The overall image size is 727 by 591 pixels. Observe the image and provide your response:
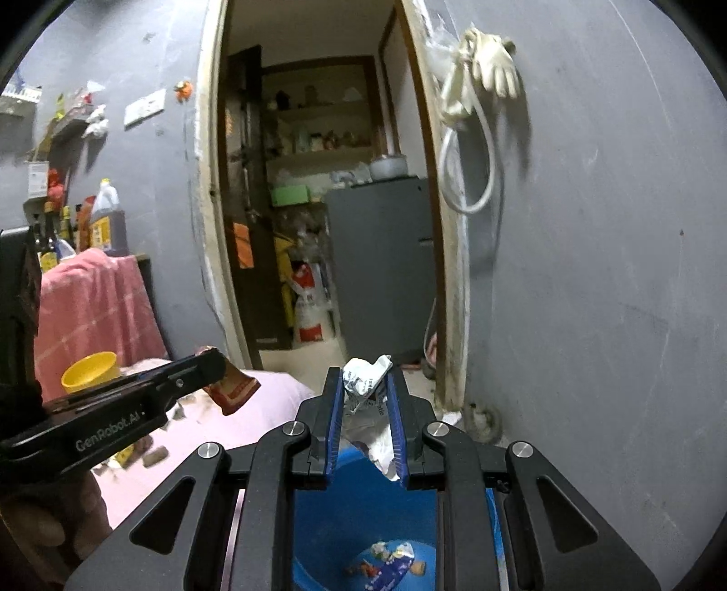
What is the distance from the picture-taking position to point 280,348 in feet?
5.418

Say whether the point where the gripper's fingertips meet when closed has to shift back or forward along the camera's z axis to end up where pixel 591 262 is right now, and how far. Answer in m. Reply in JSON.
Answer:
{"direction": "forward", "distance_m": 0.274}

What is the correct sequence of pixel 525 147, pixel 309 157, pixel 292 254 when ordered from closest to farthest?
pixel 525 147 < pixel 292 254 < pixel 309 157

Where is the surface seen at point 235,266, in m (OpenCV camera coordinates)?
(-0.395, -0.115, 0.818)

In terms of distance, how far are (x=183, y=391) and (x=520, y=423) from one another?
873 millimetres

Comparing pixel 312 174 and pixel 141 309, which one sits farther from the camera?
pixel 312 174

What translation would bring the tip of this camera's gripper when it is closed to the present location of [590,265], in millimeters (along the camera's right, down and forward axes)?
(449, -111, 277)

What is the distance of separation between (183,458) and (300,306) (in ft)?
4.832

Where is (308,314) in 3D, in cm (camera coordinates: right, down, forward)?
(-31.8, 6.8, 168.5)

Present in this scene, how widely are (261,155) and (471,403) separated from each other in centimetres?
162.5

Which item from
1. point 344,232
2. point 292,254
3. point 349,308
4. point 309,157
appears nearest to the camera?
point 344,232

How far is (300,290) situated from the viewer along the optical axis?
166.1 centimetres

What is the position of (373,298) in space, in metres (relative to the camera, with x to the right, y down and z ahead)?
(0.055, -0.020, 1.176)

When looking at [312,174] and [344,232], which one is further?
[312,174]

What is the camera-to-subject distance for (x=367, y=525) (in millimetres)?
378

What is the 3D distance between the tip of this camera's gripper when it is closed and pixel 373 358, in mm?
1161

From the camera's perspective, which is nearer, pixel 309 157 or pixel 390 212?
pixel 390 212

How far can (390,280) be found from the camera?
1.167 metres

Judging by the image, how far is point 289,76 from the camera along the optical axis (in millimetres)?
1578

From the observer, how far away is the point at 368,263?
113.2 cm

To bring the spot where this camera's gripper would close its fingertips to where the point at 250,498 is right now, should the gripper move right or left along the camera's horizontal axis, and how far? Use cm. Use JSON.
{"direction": "left", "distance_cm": 2.6}

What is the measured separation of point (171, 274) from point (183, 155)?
1.182 ft

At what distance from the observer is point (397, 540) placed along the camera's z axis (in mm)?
391

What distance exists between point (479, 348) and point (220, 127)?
112.2cm

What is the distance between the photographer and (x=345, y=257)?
1.110 metres

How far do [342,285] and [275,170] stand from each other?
124.1 centimetres

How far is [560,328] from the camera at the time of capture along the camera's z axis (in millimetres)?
521
